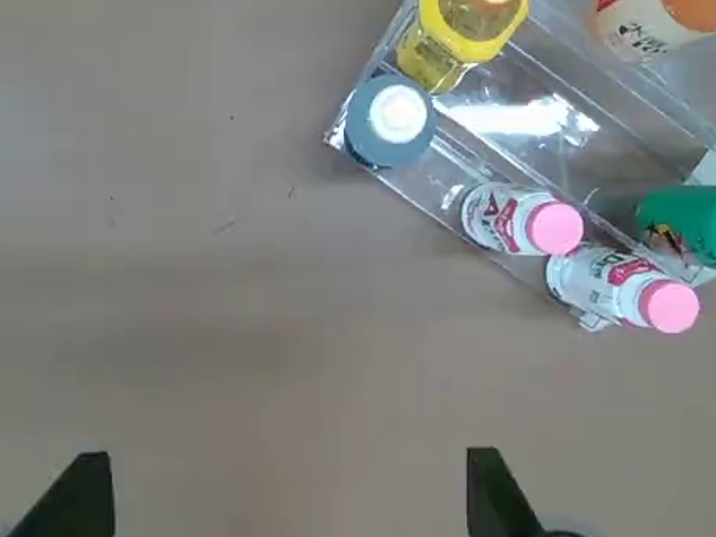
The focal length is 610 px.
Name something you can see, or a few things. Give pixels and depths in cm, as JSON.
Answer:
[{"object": "tray", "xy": [516, 119], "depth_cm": 57.6}]

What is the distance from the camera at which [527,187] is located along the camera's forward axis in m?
0.556

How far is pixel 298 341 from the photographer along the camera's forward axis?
67.2 centimetres

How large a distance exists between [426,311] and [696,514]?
386 mm

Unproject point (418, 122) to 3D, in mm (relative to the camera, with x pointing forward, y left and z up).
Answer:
(425, -42, 102)

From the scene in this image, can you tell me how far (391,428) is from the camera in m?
0.690

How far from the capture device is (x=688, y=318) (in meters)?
0.472

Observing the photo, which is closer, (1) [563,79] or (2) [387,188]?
(1) [563,79]

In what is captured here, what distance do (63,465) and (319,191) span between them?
1.379 feet

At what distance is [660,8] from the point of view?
0.351 meters

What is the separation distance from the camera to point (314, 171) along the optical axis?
25.42 inches

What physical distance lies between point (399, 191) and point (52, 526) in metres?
0.563

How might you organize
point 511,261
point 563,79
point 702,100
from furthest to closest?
point 511,261
point 563,79
point 702,100

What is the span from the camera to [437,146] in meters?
0.632

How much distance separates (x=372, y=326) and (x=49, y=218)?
36.9 cm

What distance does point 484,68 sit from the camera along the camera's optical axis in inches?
22.39

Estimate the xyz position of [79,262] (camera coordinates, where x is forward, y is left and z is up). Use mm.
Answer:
(648, 302, 6)

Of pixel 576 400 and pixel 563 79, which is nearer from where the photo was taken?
pixel 563 79
